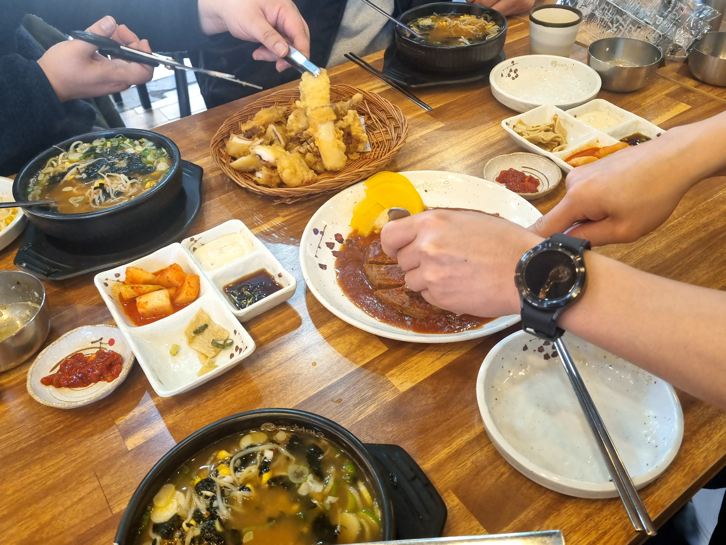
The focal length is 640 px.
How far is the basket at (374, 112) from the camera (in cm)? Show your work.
Edge pixels: (218, 167), (403, 114)
Physical size ≈ 23.6 cm
Size in pixels = √((403 - 218)² + (167 - 114)²) = 192 px
Depth = focal length × physical size / size in pixels = 640 × 23.6 / 192 = 78.7 cm
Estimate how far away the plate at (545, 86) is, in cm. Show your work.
Edge pixels: (489, 84), (600, 78)
Physical size ≈ 15.5 cm
Size in pixels = √((600 - 489)² + (84 - 78)²) = 111 px
Depth = focal length × physical size / size in pixels = 640 × 15.5 / 111 = 89.4 cm
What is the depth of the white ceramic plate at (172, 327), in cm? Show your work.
Edge pixels: (140, 258), (209, 380)
Physical size ≈ 12.9 cm
Size in pixels = √((209 - 140)² + (380 - 258)²) = 140 px
Depth = focal length × physical size / size in pixels = 640 × 12.9 / 140 = 59.0 cm
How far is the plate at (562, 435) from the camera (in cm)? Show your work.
Edge pixels: (480, 414), (682, 414)
Physical size ≈ 15.7 cm
Size in pixels = 682 - 480 = 202 px
Depth = focal length × physical size / size in pixels = 640 × 15.7 / 202 = 49.7 cm
